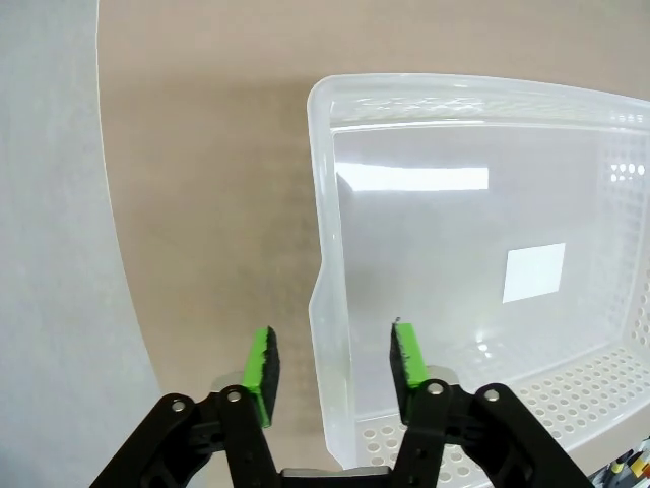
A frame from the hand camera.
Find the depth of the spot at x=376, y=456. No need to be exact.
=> 20 centimeters
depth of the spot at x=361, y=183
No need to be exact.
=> 18 centimeters
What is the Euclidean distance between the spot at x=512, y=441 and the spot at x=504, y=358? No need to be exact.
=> 17 centimeters
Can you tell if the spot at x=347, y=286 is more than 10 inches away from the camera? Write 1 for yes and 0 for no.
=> 0
